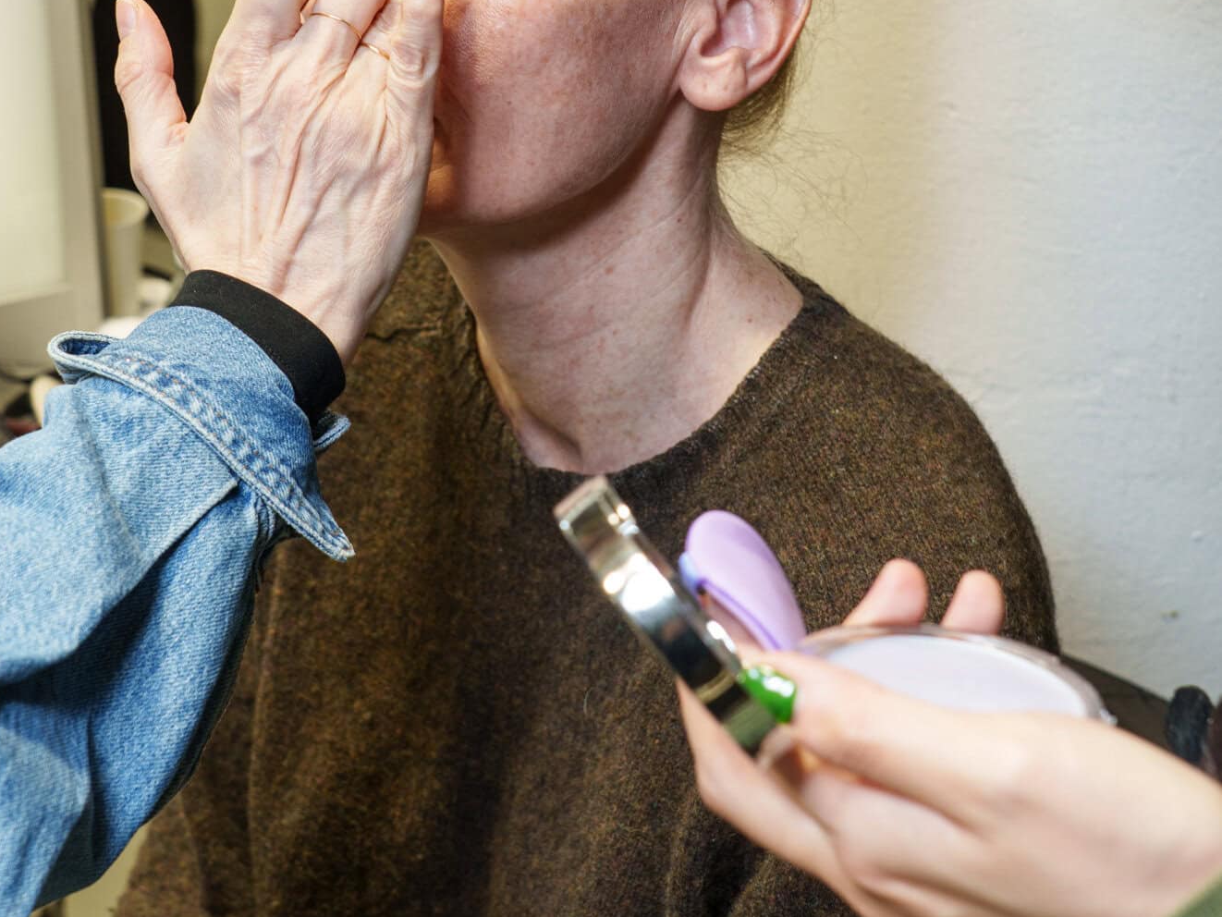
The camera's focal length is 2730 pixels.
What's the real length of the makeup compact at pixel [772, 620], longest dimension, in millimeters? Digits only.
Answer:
135
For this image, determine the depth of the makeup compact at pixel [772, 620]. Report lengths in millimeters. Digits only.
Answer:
638
